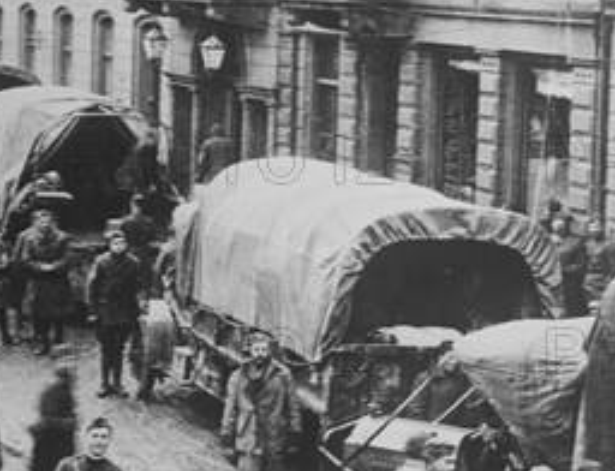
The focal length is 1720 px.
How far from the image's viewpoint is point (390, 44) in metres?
24.9

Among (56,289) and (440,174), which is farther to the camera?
(440,174)

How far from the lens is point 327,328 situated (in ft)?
45.6

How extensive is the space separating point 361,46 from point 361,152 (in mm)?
1552

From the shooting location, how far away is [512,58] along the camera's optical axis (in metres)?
22.2

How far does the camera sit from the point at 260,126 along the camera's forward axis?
2941 centimetres

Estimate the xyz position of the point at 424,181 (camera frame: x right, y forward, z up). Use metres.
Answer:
(1.66, 24.55, 0.77)

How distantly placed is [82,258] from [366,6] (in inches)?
229

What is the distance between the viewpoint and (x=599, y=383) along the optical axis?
11059 millimetres

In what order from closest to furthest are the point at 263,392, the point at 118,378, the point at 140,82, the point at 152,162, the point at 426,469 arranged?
the point at 426,469 → the point at 263,392 → the point at 118,378 → the point at 152,162 → the point at 140,82

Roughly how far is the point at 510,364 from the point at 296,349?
120 inches

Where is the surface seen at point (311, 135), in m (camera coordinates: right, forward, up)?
(0.06, 27.31, 1.58)

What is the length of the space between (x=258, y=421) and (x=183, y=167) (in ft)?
63.9

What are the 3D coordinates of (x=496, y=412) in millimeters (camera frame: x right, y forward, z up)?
(1316, 11977, -1232)

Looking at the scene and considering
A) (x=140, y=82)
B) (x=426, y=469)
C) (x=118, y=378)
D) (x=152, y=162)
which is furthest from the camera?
(x=140, y=82)

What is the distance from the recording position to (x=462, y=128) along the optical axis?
2372 cm

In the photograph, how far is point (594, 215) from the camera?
20.2m

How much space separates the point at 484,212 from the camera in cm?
1430

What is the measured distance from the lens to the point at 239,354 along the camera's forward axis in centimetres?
1603

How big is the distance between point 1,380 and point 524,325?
8.04m

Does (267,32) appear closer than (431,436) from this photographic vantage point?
No

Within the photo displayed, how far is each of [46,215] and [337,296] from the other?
6.84 meters

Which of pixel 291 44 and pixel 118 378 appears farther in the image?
pixel 291 44
